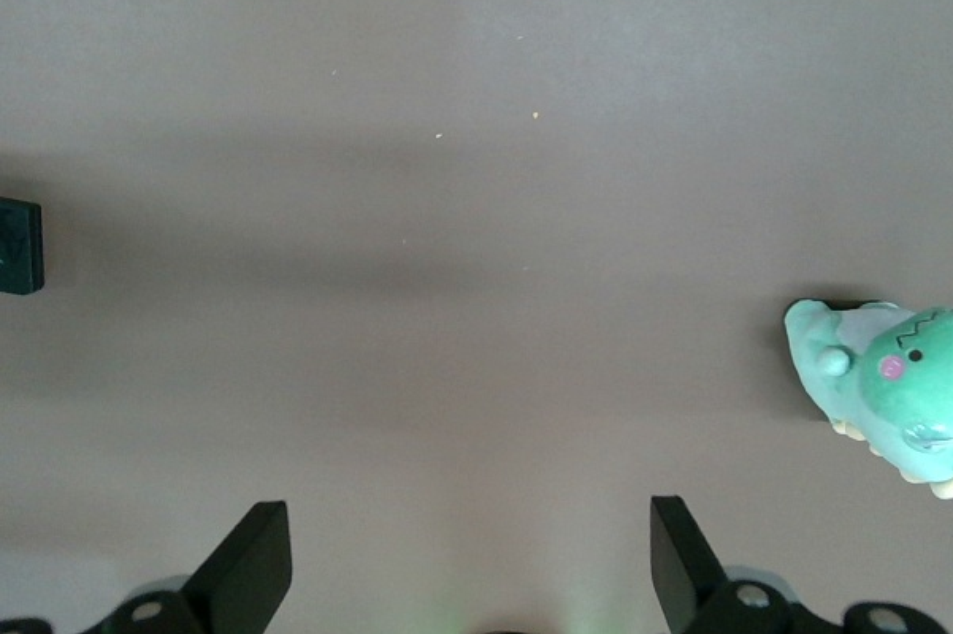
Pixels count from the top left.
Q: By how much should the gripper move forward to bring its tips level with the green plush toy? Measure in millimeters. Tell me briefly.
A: Something like 240 millimetres.
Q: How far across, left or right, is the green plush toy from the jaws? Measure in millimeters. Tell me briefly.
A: Roughly 286 millimetres right.
